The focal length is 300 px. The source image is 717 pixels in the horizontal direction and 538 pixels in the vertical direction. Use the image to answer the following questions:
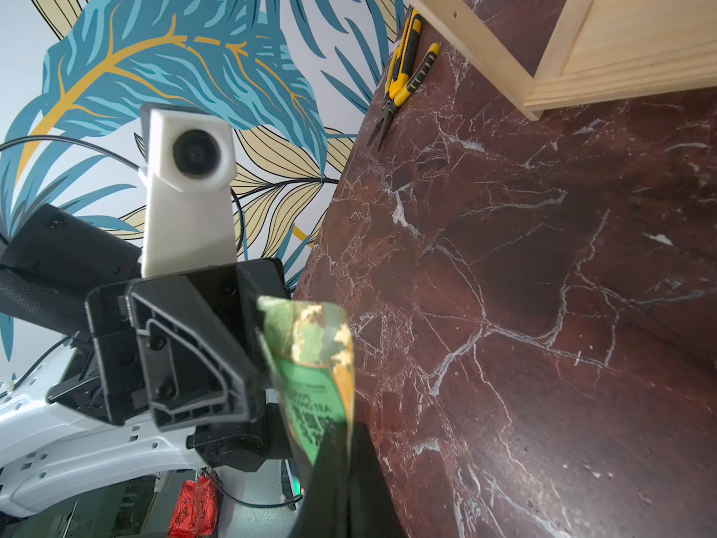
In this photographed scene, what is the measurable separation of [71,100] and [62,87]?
0.017 meters

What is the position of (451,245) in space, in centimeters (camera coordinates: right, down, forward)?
(9.3, -2.2, 31.1)

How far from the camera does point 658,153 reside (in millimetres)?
195

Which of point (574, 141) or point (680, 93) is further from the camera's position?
point (574, 141)

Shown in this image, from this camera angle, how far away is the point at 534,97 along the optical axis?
0.247m

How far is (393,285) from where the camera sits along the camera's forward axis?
36.9cm

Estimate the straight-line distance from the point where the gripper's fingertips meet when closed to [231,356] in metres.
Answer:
0.046

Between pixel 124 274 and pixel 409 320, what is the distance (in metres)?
0.257

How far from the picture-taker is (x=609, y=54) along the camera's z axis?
0.212m

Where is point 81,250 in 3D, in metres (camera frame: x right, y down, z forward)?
(-0.172, -0.011, 0.177)

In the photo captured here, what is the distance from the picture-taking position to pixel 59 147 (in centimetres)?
43.8

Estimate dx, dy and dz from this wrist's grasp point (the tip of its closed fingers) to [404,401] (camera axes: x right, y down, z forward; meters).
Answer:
(0.050, 0.075, 0.214)

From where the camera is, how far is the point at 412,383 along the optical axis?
0.308 metres

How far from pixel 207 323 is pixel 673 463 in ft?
0.757

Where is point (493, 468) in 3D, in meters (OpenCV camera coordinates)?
(0.097, 0.135, 0.226)

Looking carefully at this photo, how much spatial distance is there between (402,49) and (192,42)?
0.334m

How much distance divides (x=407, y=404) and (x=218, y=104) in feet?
1.735

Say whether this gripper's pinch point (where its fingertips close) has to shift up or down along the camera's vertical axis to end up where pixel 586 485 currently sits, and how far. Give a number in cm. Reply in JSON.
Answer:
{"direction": "down", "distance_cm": 6.7}

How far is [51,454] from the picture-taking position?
0.995 feet

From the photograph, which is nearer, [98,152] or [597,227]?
[597,227]

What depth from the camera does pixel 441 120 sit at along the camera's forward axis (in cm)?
37.3

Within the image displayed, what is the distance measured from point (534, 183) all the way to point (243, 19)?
0.516 meters

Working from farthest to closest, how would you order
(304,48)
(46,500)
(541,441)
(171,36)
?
(304,48), (171,36), (46,500), (541,441)

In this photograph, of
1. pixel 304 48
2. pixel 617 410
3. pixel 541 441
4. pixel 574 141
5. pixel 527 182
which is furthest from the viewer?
pixel 304 48

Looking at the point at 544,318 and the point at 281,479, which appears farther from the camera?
the point at 281,479

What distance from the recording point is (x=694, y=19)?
0.179 metres

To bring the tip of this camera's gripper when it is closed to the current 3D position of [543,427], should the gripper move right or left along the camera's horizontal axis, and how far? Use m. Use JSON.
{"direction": "right", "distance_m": 0.126}
